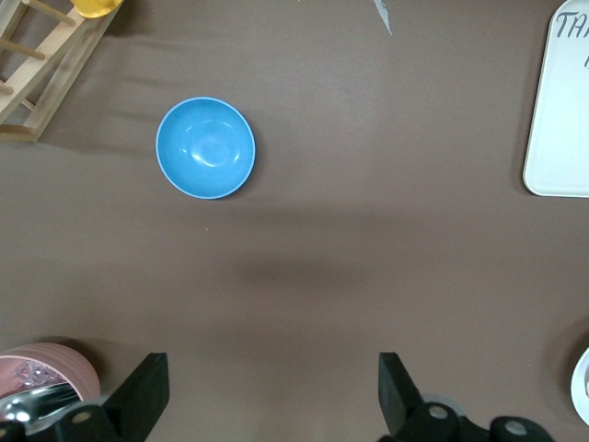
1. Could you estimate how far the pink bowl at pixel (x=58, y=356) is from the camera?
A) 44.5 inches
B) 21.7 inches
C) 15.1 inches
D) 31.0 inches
B) 21.7 inches
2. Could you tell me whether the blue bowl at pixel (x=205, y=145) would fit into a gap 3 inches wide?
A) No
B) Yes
A) No
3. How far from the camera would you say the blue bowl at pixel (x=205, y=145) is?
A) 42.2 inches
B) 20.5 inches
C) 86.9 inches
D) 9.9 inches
B) 20.5 inches
